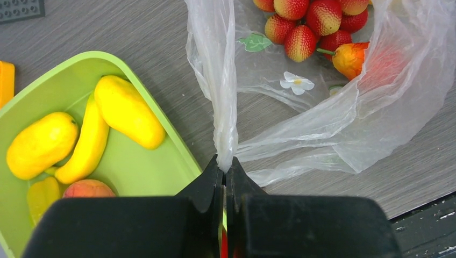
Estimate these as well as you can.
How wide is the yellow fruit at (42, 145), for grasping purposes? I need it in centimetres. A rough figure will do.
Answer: 6
